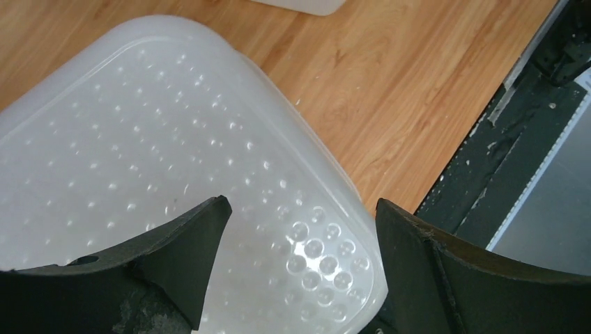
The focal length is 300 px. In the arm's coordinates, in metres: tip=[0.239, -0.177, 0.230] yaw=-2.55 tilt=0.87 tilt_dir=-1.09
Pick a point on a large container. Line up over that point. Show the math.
Large container: pixel (159, 126)
Spot straight below the gripper: (285, 190)
Gap right in the image ≈ -0.087 m
Gap up in the image ≈ 0.044 m
Image right, in the arm's axes = (cos(yaw), sin(yaw)) = (cos(-2.55), sin(-2.55)) = (-0.830, -0.558)
Image up, in the arm's axes = (-sin(yaw), cos(yaw)) = (0.558, -0.830)
Move = gap right × image right + gap up × image up = -0.087 × (-0.830, -0.558) + 0.044 × (0.558, -0.830) = (0.097, 0.012) m
Goal = tip + move = (0.239, -0.177) + (0.097, 0.012) = (0.336, -0.165) m
Length of the move = √(0.097² + 0.012²) = 0.098 m
Lined up before moving (within 0.02 m)? 0.098 ≥ 0.02, so no
